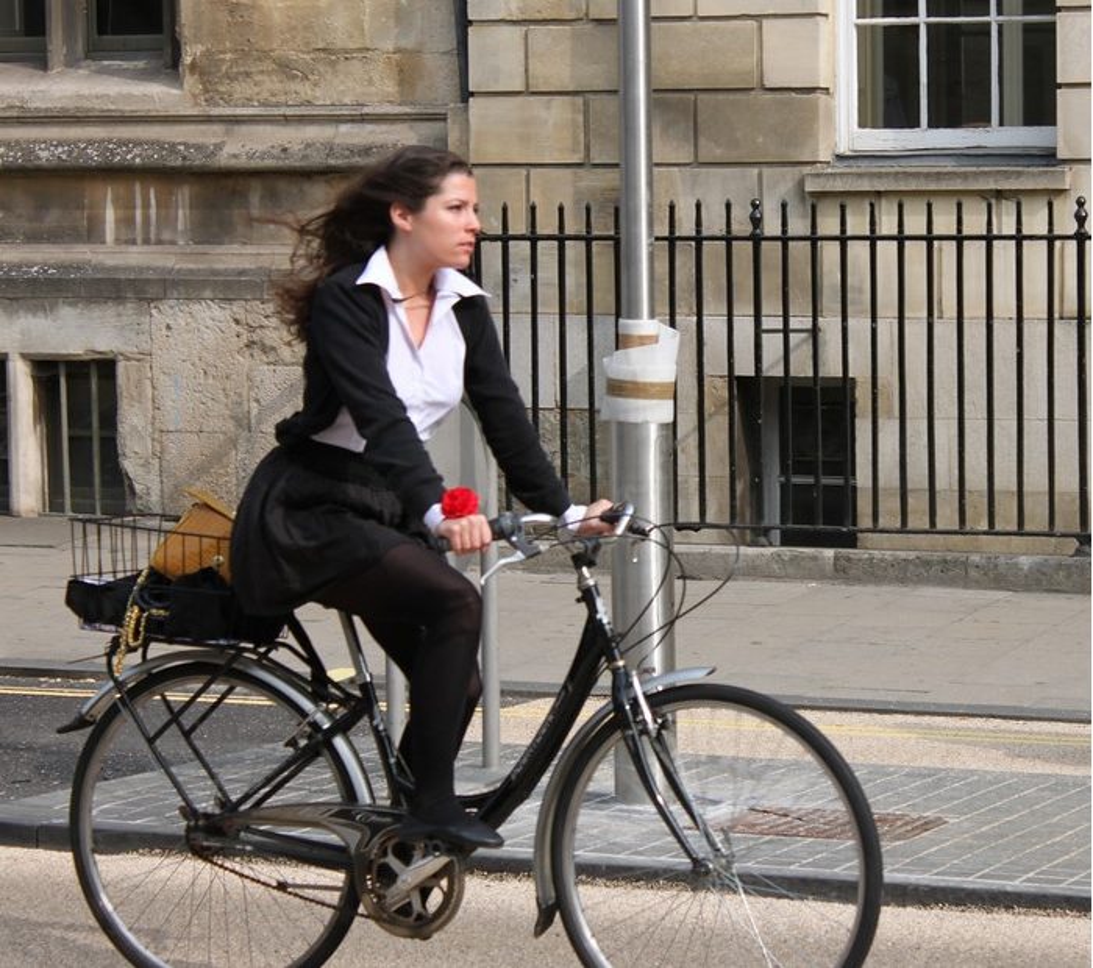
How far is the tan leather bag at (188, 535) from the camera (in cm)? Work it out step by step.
Edge pixels: (191, 491), (191, 575)
Real size ≈ 18.0 cm
Size in pixels = 575 - 491 = 84 px
Focal length ≈ 4860 px
Distance = focal length × real size / size in pixels = 4860 × 18.0 / 84 = 1041.4 cm
